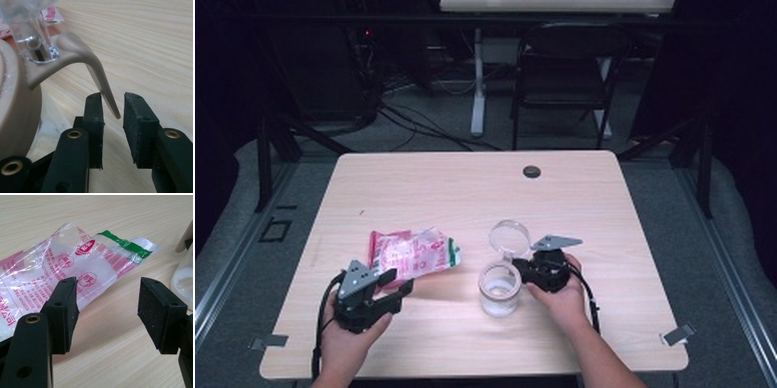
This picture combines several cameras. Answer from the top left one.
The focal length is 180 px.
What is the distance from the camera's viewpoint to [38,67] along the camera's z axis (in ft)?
0.202

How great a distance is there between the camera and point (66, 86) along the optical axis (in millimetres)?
174

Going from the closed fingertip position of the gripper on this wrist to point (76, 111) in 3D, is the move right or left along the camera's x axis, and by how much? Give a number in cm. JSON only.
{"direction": "left", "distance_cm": 2.7}

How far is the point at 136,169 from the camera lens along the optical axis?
11.7 cm

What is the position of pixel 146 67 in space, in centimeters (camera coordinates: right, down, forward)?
(4.8, -2.8, 16.5)

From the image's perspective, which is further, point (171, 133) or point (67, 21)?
point (67, 21)

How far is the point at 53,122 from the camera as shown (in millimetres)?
153

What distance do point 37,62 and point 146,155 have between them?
57mm

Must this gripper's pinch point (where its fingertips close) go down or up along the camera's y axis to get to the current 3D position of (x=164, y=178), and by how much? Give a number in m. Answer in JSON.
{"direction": "down", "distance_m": 0.021}

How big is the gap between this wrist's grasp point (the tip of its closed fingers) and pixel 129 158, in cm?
3.9

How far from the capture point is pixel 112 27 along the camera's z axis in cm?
21.3

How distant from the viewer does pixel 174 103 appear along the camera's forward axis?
0.138 metres

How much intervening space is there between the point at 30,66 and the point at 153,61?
133 millimetres

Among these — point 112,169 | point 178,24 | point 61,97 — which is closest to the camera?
point 112,169

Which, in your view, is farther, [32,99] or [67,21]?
[67,21]

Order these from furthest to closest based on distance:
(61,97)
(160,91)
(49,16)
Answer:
(49,16) > (61,97) > (160,91)

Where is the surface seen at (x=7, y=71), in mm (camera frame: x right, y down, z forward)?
(-30, -9, 59)

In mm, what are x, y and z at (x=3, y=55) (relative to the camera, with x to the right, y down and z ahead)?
(-35, -15, 65)

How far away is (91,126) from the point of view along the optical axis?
67mm

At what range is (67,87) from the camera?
0.173 meters

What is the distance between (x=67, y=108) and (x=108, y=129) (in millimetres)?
44

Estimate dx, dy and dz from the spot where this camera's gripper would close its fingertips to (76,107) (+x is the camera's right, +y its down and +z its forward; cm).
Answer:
(-2.7, 0.1, 4.5)

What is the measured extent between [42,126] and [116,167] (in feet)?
0.240

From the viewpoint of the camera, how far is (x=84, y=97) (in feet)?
0.529

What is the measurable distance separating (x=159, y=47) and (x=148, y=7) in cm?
7.7

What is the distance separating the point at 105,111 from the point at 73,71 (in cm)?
6.4

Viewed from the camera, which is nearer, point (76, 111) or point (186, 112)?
point (186, 112)
